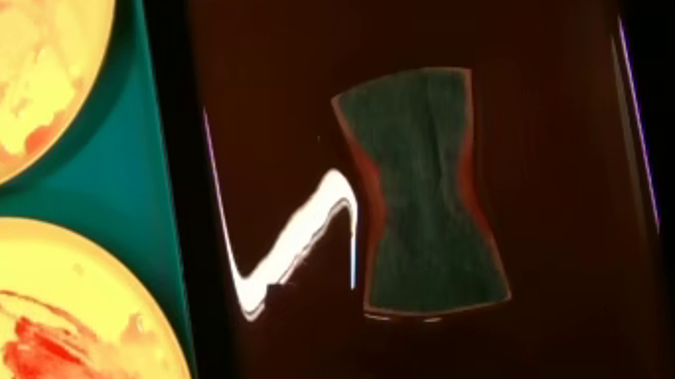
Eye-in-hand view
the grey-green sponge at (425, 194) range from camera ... 11 inches
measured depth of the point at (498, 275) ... 11 inches
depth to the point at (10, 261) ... 11 inches
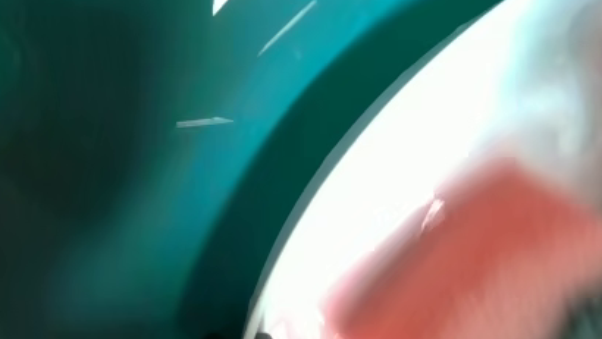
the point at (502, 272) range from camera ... 5 inches
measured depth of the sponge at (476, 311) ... 5 inches
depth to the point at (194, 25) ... 3 inches
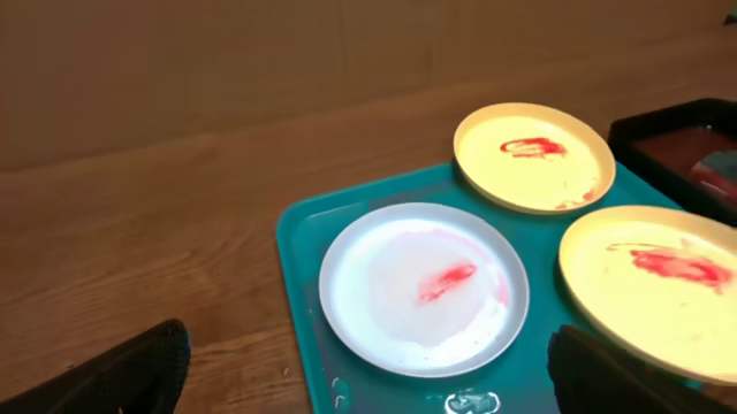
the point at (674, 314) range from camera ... 12 inches
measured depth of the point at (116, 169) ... 20 inches
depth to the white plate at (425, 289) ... 14 inches
